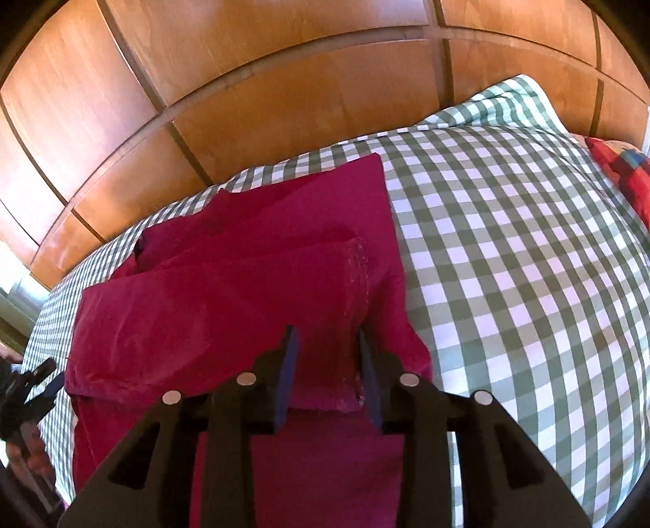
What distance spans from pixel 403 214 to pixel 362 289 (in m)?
0.09

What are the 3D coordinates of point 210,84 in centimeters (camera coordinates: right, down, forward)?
(-15.3, -25.3, 23.8)

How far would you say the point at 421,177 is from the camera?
0.692 ft

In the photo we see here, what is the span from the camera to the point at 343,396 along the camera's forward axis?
109mm

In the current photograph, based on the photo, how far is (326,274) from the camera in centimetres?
14.5

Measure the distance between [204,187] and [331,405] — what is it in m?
0.40

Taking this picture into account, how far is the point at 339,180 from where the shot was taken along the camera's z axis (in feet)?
0.62

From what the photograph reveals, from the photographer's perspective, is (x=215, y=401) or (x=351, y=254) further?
(x=351, y=254)

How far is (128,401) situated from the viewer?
14.3 cm

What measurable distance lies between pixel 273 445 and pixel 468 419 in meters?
0.11

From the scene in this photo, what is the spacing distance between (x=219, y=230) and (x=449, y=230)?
0.705 ft

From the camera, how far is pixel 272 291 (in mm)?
154

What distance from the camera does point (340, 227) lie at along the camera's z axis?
0.18m

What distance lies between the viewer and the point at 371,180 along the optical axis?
0.18 metres

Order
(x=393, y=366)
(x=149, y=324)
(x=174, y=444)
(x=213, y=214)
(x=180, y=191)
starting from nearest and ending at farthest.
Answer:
(x=174, y=444) → (x=393, y=366) → (x=149, y=324) → (x=213, y=214) → (x=180, y=191)

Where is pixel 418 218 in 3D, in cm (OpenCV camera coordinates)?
(7.6, -4.4, 18.9)

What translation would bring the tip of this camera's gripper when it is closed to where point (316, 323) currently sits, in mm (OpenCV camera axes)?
(-5, -10, 5)

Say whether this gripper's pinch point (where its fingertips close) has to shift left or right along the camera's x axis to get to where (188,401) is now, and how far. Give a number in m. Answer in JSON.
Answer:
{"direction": "left", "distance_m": 0.047}

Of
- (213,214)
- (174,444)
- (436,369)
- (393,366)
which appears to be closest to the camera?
(174,444)

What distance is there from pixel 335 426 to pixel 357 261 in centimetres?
9.4

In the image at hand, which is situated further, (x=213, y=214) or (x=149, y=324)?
(x=213, y=214)

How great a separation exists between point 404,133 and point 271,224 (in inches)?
8.13

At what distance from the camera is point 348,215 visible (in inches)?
7.05

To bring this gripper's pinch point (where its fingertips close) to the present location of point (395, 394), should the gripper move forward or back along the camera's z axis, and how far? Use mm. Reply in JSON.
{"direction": "back", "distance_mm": 56}

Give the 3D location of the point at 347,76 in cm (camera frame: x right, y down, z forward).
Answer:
(2.9, -25.0, 24.4)

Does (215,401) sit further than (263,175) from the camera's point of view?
No

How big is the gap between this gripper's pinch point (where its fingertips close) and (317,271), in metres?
0.04
